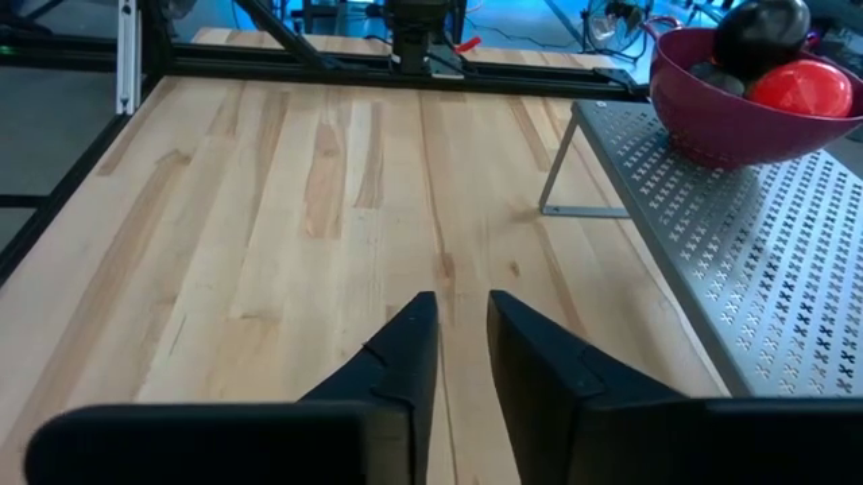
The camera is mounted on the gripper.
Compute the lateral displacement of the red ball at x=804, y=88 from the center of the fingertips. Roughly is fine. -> right 238 mm
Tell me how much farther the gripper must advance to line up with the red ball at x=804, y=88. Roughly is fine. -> 209 mm
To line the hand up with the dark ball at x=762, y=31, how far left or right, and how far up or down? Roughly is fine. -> right 232 mm / up 89 mm
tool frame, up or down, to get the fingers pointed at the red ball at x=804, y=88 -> up
